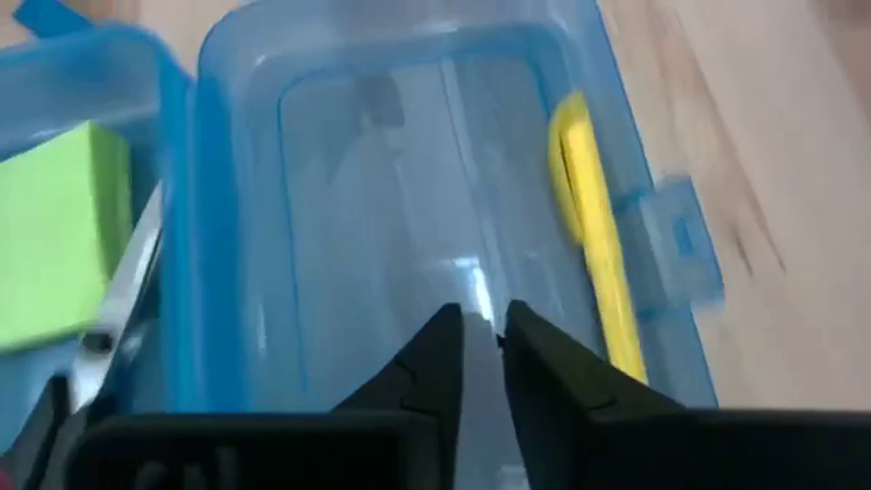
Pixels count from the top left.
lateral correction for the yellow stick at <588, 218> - 4 centimeters right
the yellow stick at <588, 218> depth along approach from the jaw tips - 3 centimeters
